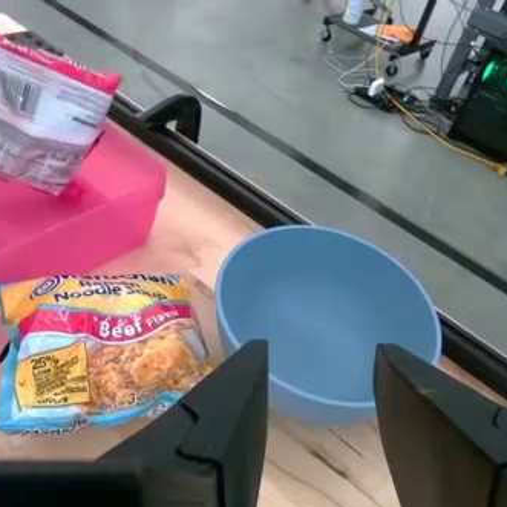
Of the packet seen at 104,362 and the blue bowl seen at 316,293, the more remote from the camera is the blue bowl.
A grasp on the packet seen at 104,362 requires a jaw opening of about 0.110 m.
